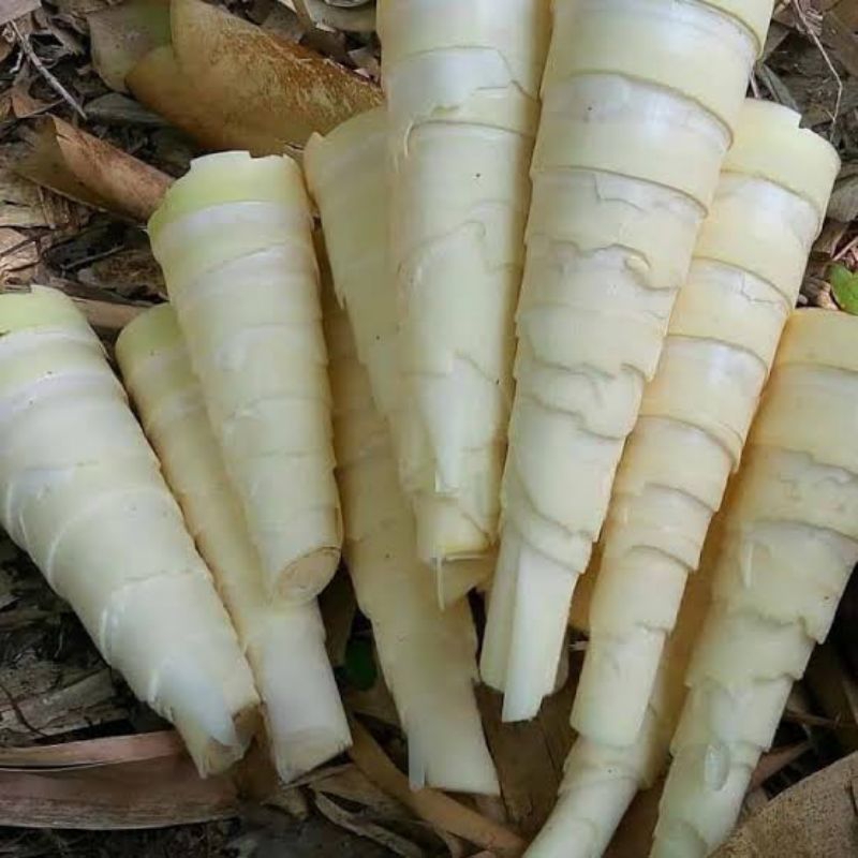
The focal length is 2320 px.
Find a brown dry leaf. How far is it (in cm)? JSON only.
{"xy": [91, 169], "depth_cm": 124.3}
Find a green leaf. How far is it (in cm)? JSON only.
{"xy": [360, 664], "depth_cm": 112.0}
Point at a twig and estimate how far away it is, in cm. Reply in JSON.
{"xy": [45, 71], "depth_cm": 130.8}
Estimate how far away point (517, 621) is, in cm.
97.5
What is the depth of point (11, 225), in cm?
126.3
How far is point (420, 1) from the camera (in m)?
1.026
